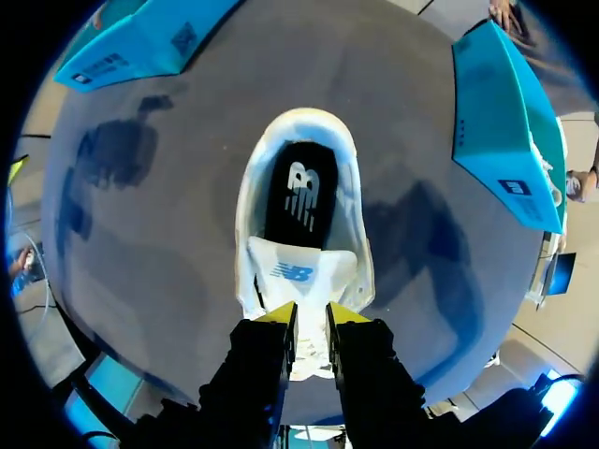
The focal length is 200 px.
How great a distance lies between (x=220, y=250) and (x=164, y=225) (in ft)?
0.279

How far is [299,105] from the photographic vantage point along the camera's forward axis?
0.631 ft

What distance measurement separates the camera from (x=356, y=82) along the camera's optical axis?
193 millimetres

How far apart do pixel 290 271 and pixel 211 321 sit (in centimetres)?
20.0

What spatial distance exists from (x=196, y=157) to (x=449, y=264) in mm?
387

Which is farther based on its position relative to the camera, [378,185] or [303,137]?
[378,185]

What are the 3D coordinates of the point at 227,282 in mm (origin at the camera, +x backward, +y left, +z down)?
(-219, 104, 63)

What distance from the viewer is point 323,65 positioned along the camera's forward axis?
0.184 meters

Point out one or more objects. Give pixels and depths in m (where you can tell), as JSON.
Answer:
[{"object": "black insole", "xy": [299, 192]}, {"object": "tongue", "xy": [299, 273], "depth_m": 0.109}]

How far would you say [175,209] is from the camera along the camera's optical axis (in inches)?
7.66

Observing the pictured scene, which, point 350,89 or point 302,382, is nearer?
point 350,89

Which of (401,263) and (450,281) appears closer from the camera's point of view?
(401,263)

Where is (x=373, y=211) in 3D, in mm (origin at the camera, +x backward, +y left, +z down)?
(-226, -72, -22)

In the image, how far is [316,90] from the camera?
19.1 centimetres

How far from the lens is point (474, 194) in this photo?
0.797 feet

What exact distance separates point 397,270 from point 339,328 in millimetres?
192

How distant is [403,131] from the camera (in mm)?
212

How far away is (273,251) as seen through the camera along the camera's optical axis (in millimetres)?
108
